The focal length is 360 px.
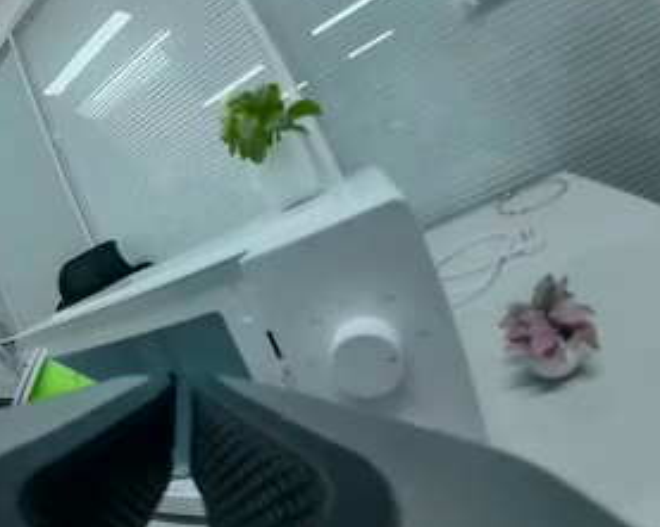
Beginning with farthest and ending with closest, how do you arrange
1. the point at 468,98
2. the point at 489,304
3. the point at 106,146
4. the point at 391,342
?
the point at 106,146 > the point at 468,98 > the point at 489,304 > the point at 391,342

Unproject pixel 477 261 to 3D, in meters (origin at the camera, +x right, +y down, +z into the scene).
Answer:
(0.279, 0.000, 0.711)

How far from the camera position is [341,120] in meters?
0.99

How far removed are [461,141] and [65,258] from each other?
5.549ft

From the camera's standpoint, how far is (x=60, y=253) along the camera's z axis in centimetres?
139.8

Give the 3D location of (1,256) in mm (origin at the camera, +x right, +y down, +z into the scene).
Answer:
(-1915, 41, 1544)

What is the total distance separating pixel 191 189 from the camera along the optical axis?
1.15 meters

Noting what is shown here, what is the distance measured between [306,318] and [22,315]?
2.35 m

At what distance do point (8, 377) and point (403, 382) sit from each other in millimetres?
397

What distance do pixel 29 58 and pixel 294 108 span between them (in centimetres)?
167.9

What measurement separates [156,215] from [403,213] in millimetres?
1238

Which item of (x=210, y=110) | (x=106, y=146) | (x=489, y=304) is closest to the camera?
(x=489, y=304)

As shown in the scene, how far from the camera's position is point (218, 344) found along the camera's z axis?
0.27m

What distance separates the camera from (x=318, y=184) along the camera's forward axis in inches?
14.60

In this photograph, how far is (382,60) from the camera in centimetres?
91.9

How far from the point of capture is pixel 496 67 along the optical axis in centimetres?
88.1

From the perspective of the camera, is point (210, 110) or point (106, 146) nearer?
point (210, 110)

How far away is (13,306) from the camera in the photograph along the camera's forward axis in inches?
65.64

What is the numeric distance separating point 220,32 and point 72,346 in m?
1.05

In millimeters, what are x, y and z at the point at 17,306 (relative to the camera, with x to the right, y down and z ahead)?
(-1843, 356, 1648)

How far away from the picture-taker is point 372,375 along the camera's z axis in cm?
19.0

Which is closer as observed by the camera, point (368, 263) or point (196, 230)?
point (368, 263)

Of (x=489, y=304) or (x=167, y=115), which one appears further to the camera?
(x=167, y=115)
